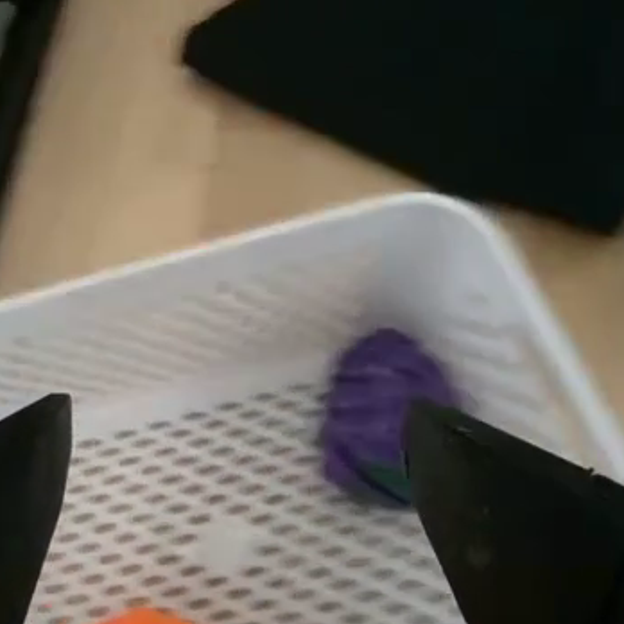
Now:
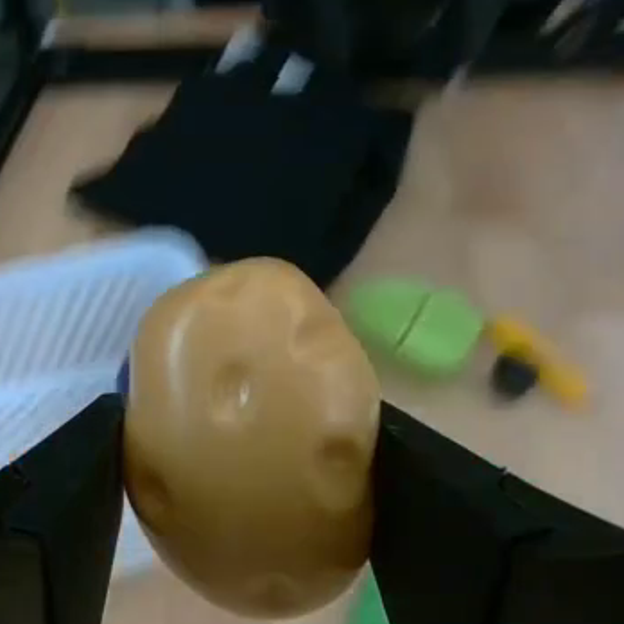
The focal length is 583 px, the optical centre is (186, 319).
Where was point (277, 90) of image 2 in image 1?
out of view
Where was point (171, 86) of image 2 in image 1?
out of view
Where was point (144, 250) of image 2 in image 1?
[391, 214]
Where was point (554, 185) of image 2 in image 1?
out of view
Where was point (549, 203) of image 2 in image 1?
out of view
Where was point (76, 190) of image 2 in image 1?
[192, 45]
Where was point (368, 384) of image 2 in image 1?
moved
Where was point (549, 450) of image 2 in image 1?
out of view
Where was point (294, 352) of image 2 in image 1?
moved
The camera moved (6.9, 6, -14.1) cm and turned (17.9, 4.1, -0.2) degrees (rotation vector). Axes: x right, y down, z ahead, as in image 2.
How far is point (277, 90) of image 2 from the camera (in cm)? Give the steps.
Match in image 1: out of view, so can't triangulate
Depth by eye: about 52.2 cm
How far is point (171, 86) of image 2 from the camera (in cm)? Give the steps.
Match in image 1: out of view, so can't triangulate
Depth by eye: about 58.8 cm
